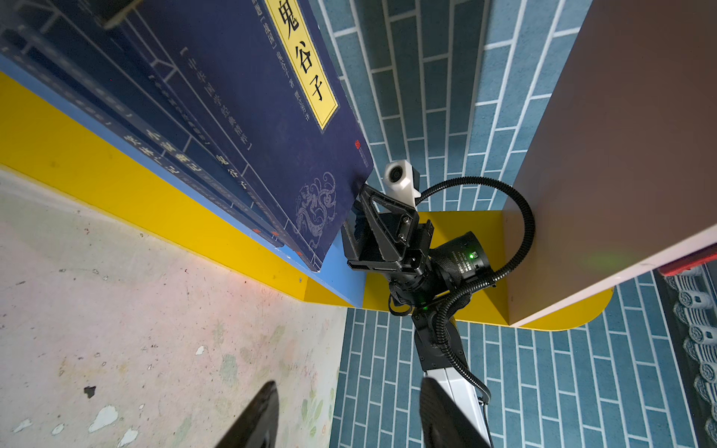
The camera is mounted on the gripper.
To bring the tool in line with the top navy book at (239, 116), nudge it left.
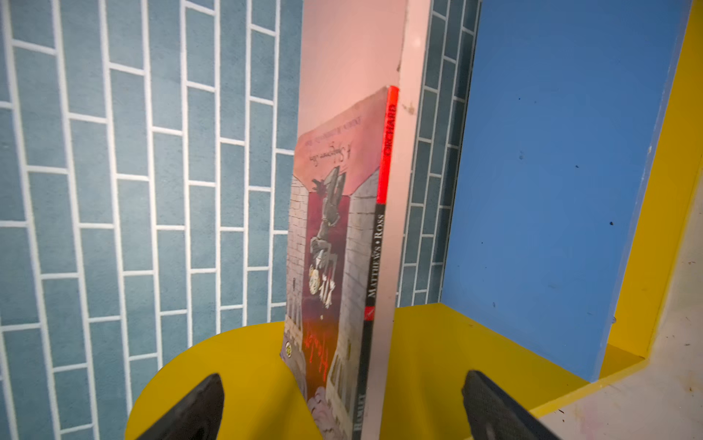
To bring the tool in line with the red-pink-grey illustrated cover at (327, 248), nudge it left.
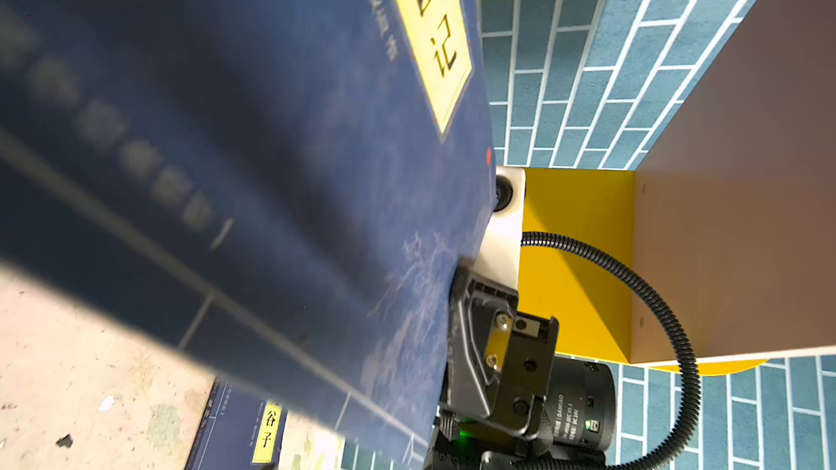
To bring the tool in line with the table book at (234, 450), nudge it left.
